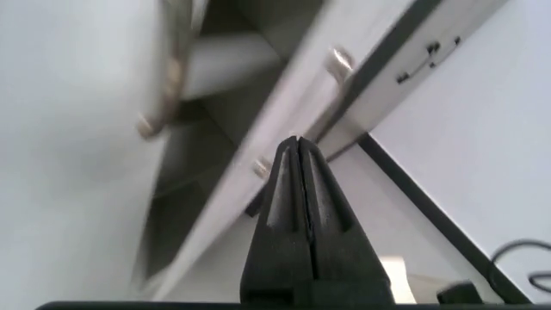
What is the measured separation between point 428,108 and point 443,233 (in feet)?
1.84

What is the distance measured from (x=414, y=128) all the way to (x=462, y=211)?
39.7 centimetres

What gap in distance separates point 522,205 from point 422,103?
0.51 meters

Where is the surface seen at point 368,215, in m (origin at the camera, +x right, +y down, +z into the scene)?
(0.357, 0.213, 1.054)

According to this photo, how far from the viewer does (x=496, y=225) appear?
3.544ft

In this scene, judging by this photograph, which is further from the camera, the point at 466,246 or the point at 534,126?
the point at 466,246

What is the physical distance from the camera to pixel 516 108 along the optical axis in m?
0.91

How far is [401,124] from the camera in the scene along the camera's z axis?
1150 mm

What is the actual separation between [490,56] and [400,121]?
35.9cm

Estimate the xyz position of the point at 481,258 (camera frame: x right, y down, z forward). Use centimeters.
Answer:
(86.9, 41.5, 114.8)

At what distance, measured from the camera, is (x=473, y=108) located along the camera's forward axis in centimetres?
98.2

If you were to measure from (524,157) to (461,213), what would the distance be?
313mm

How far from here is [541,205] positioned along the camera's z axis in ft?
3.18

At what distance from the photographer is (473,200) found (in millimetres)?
1095

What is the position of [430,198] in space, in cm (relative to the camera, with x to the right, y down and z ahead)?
(67.8, 16.9, 119.5)

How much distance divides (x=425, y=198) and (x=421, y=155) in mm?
200

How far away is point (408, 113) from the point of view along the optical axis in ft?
3.67

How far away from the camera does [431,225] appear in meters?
1.23

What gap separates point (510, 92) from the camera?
2.968 ft

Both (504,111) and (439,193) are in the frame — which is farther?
(439,193)
